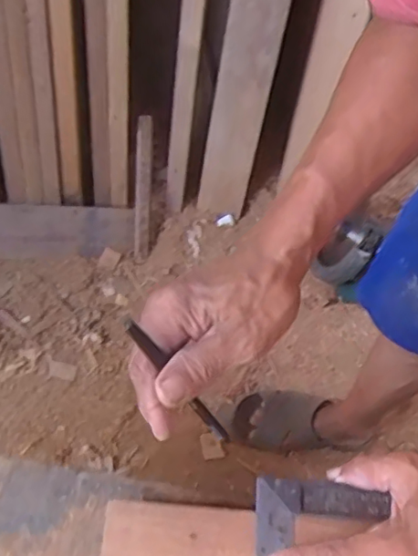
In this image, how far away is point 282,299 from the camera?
13.70 inches

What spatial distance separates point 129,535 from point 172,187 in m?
0.999

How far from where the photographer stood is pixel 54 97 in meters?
1.117

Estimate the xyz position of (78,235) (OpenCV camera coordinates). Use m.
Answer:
(-0.279, -0.090, 1.207)

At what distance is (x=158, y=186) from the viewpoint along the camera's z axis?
4.429 feet

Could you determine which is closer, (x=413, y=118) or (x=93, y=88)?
(x=413, y=118)

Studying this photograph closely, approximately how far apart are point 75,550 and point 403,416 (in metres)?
0.866

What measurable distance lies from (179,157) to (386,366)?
2.173 ft

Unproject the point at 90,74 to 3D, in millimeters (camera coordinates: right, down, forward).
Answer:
(-232, -397, 1129)

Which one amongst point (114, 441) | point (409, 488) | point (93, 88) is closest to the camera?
point (409, 488)

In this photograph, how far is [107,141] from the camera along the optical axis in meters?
1.207

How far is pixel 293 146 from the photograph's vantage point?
1.315 m

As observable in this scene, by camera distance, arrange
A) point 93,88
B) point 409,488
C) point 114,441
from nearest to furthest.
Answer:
point 409,488
point 114,441
point 93,88

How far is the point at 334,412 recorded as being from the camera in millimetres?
1051

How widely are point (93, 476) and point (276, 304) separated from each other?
222 millimetres

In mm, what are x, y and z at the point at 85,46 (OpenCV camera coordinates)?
(-242, -452, 1130)

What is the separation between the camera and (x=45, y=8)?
1.005m

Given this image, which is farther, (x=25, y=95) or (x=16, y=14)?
(x=25, y=95)

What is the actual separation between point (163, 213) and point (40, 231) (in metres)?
0.285

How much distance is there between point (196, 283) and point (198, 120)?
3.134ft

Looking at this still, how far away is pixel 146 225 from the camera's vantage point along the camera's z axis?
1.213m

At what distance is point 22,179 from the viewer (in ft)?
4.081

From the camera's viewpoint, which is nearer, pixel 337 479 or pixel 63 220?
pixel 337 479
